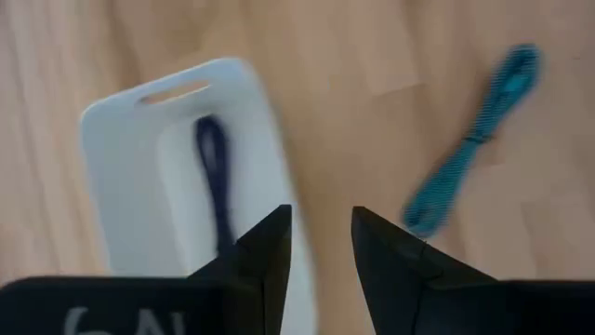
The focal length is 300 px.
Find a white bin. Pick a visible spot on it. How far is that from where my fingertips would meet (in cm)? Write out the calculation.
Where the fingertips would meet: pixel (327, 222), depth ≈ 11.0 cm
White bin: pixel (150, 187), depth ≈ 27.3 cm
Forward = object depth - fingertip depth = 27.3 - 11.0 = 16.3 cm
Right of the fingertips ≈ -14.7 cm
Down from the fingertips ≈ -0.3 cm
Straight-line distance = √(forward² + right² + down²) = √(16.3² + (-14.7)² + (-0.3)²) = 22.0 cm
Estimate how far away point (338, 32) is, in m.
0.255
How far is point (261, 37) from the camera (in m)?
0.266
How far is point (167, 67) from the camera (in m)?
0.280
